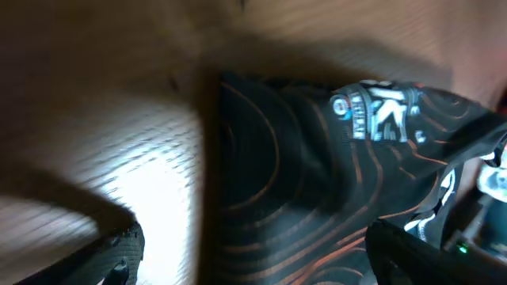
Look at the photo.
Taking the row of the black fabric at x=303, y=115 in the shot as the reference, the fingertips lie below it.
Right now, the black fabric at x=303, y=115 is 47 mm from the gripper tips.
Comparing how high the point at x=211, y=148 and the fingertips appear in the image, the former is higher.
